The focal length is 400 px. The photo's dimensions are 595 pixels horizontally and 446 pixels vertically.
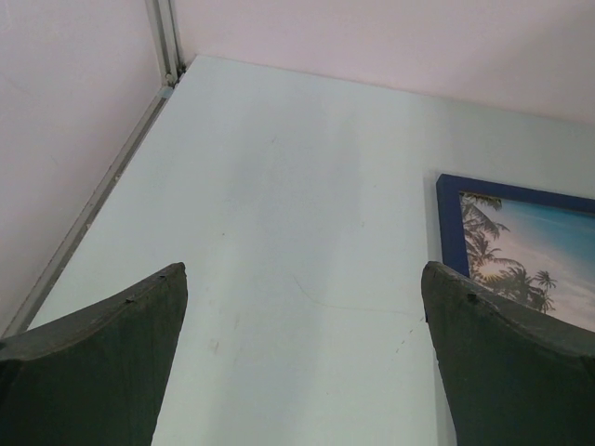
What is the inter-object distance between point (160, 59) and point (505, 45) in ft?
1.690

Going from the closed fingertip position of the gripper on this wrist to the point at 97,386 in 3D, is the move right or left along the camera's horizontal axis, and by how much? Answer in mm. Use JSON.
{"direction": "left", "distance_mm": 46}

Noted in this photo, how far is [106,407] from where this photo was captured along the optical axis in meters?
0.091

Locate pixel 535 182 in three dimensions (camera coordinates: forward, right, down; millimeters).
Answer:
(532, 323, -55)

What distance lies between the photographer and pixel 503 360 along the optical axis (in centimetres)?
8.7

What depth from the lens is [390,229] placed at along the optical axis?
1.535 feet

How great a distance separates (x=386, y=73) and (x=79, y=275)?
510 millimetres

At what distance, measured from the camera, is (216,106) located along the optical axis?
58.1 cm

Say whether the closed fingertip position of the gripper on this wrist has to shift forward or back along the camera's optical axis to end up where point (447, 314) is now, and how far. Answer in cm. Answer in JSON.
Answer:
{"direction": "back", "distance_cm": 2.8}

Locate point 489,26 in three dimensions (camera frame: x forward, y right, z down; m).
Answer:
(0.543, 0.266, -0.273)

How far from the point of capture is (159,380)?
0.404 feet

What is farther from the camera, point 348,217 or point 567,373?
point 348,217

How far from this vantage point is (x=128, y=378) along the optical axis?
0.102 m

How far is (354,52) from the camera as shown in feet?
1.998

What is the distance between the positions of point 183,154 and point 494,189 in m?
0.405

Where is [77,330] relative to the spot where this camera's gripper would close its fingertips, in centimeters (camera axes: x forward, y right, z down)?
(-6.2, -5.0, 0.4)

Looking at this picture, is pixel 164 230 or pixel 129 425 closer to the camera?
pixel 129 425

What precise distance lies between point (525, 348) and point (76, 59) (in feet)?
1.683

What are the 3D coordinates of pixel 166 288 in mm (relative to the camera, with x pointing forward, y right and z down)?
(130, -42, 21)

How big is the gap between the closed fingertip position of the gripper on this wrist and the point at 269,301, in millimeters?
262

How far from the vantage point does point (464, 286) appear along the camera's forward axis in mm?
114

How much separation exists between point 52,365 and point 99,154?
50.8 centimetres

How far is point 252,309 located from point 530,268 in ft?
1.028

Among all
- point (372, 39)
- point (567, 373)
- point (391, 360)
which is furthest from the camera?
point (372, 39)

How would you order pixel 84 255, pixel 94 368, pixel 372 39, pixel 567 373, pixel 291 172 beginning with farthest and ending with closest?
1. pixel 372 39
2. pixel 291 172
3. pixel 84 255
4. pixel 94 368
5. pixel 567 373

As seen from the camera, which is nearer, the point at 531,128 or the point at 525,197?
the point at 525,197

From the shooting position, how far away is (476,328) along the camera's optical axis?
0.331 ft
